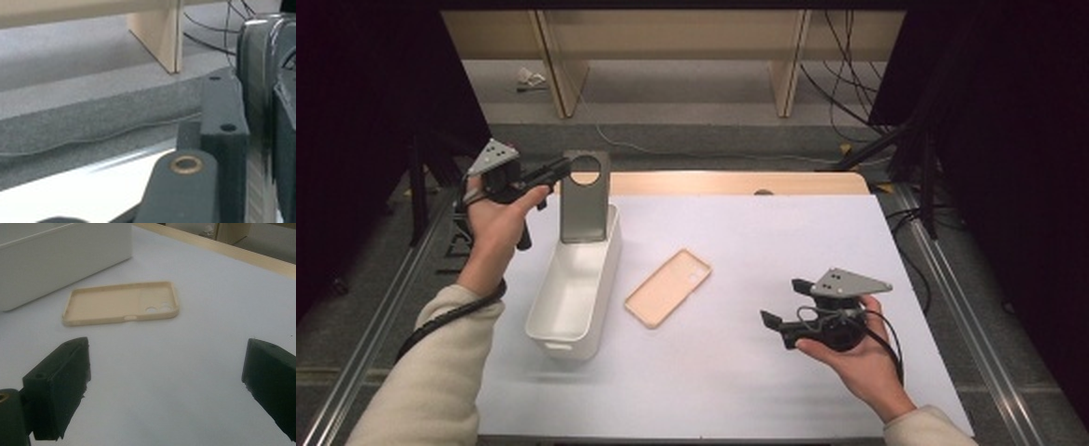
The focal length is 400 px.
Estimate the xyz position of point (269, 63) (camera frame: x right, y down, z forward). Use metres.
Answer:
(0.035, -0.014, 0.110)

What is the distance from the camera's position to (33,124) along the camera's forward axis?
1.61 meters

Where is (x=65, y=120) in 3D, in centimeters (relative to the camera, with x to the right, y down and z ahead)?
(-30.5, 3.1, 161.1)

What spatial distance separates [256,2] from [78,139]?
40.50 inches

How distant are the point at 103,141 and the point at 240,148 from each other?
1451 mm

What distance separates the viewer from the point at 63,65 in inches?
77.21

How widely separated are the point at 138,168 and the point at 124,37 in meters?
1.81

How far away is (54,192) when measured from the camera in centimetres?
42.9

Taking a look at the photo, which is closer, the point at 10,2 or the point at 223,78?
the point at 223,78

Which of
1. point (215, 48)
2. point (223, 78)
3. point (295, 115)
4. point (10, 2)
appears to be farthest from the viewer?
point (215, 48)

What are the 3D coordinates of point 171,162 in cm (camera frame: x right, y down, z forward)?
(0.5, 0.9, 7.3)

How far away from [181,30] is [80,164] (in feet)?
2.37

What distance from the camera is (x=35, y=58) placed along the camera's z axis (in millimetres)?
2023

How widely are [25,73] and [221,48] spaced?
0.95m

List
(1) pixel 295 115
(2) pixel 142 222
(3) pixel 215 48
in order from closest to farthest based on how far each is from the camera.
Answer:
(2) pixel 142 222
(1) pixel 295 115
(3) pixel 215 48

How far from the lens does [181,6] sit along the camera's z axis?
1.65m

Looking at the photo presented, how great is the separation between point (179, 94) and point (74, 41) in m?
0.73

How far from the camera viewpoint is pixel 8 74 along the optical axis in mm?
1902

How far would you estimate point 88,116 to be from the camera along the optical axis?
64.04 inches

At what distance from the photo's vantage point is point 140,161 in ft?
1.51

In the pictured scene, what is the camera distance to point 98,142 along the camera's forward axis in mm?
1513

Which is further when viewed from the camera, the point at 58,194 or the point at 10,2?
the point at 10,2
